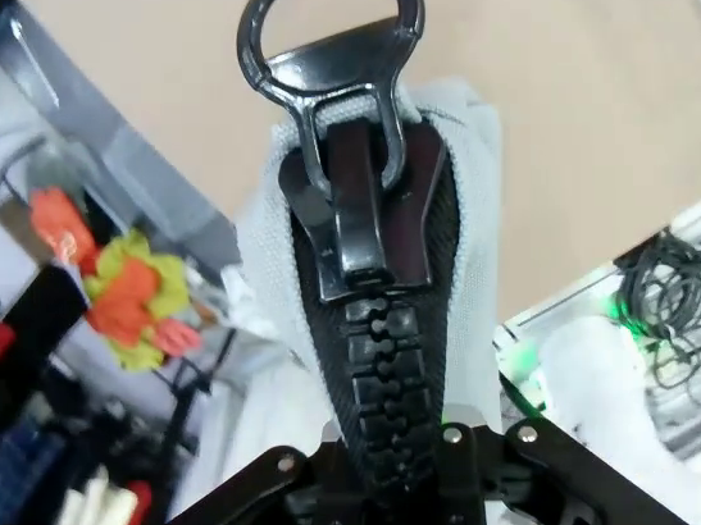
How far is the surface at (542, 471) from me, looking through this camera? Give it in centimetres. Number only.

9.0

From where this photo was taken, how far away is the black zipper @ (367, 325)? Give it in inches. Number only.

3.3

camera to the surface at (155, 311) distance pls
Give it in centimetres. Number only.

147.2

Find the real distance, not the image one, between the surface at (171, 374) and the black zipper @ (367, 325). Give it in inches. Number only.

76.8

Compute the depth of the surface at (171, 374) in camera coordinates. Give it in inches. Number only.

71.8

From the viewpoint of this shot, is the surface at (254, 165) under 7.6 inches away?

no

